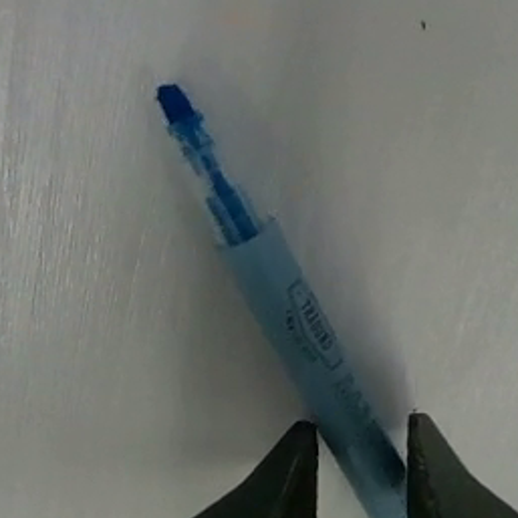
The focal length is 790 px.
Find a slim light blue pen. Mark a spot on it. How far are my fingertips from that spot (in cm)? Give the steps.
Where the fingertips would meet: pixel (352, 432), depth ≈ 14.9 cm
Slim light blue pen: pixel (254, 248), depth ≈ 12.7 cm
Forward = object depth - fingertip depth = 12.7 - 14.9 = -2.2 cm
Right of the fingertips ≈ -1.5 cm
Down from the fingertips ≈ -3.2 cm
Straight-line distance = sqrt(forward^2 + right^2 + down^2) = sqrt((-2.2)^2 + (-1.5)^2 + (-3.2)^2) = 4.2 cm
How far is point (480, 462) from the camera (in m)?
0.16
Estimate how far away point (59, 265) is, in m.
0.12
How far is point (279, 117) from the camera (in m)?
0.12
